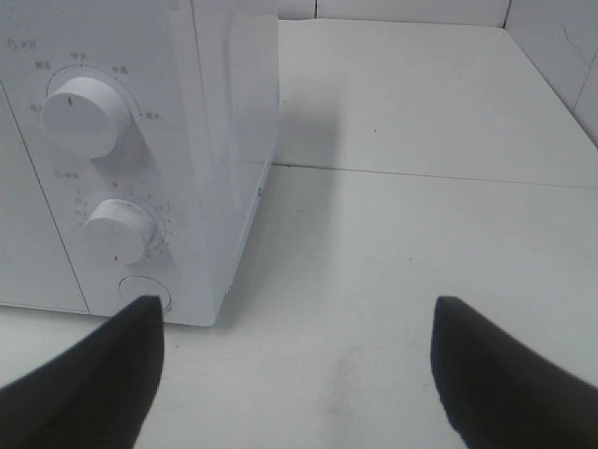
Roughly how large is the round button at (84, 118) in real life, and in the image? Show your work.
True span ≈ 3.9 cm
Edge pixels: (59, 144), (114, 89)
Span in pixels = √((114 - 59)² + (144 - 89)²) = 78 px
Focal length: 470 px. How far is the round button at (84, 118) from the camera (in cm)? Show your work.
Distance from the camera = focal length · true span / span in pixels = 470 · 3.9 / 78 = 23.5 cm
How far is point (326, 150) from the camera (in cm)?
57.0
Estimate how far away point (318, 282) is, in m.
0.40
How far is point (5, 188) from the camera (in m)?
0.28
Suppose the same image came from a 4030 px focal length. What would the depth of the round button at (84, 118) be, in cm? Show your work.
Distance from the camera = focal length · true span / span in pixels = 4030 · 3.9 / 78 = 201.5 cm
